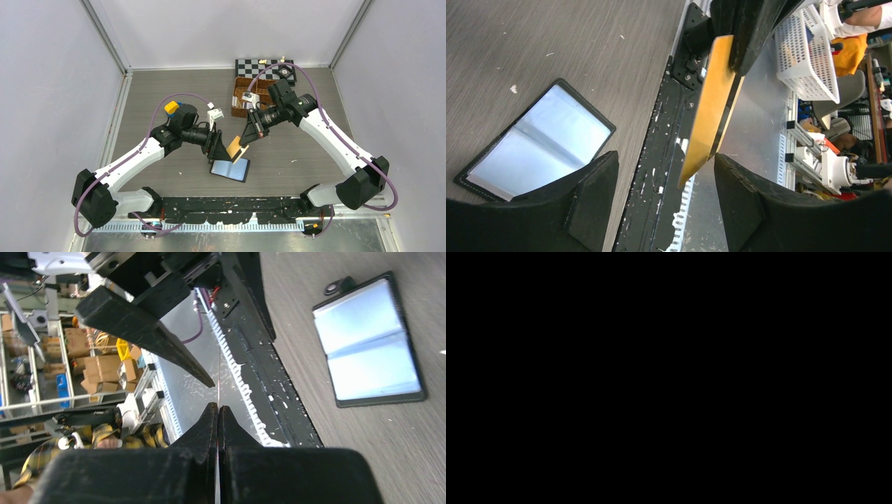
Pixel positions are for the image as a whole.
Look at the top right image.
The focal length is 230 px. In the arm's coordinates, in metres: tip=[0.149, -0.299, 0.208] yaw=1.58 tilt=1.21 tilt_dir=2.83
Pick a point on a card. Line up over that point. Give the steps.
Card: pixel (711, 105)
Where the gripper would land: (664, 154)
Error right in the image ~ -0.008 m (measured parallel to the ground, though from here the point appears right of the landing spot)
Error up in the image ~ 0.020 m
Image right, in the arm's axes = (cos(yaw), sin(yaw)) = (cos(1.58), sin(1.58)) = (-0.009, 1.000)
Image up, in the arm's axes = (-sin(yaw), cos(yaw)) = (-1.000, -0.009)
Move = error right * image right + error up * image up = -0.008 * (-0.009, 1.000) + 0.020 * (-1.000, -0.009) = (-0.020, -0.008) m
Goal = tip + move = (0.149, -0.299) + (-0.020, -0.008) = (0.129, -0.307) m
Length of the move = sqrt((-0.020)**2 + (-0.008)**2) = 0.022 m
Lined up to begin with (within 0.02 m)? 0.022 >= 0.02, so no
